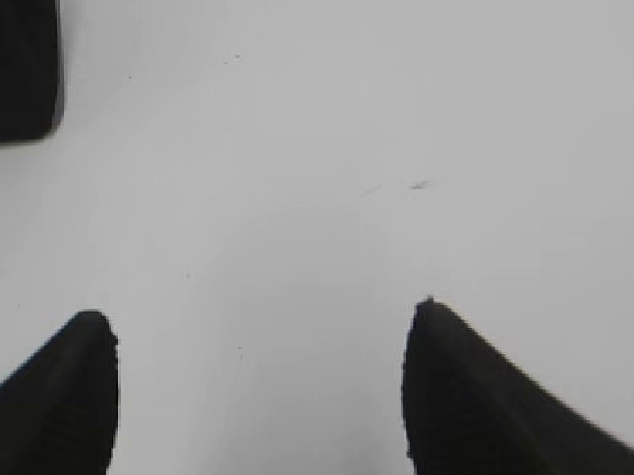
Looking at this photo, what's the depth of point (538, 445)?
(1) 8 cm
(2) 5 cm
(3) 14 cm
(4) 25 cm
Answer: 1
Please tell me the depth of point (356, 129) as seen from the camera.
(1) 78 cm
(2) 43 cm
Answer: 2
Say which is more distant from the camera: point (206, 192) or point (461, 437).
(1) point (461, 437)
(2) point (206, 192)
Answer: 2
Find the distance between point (356, 129) and point (518, 450).
(1) 65 cm
(2) 36 cm
Answer: 2
Is point (229, 316) at less than 20 cm from the camera?
(1) No
(2) Yes
Answer: 1
From this vantage point, how far off is point (589, 133)?
(1) 44 cm
(2) 21 cm
(3) 10 cm
Answer: 1
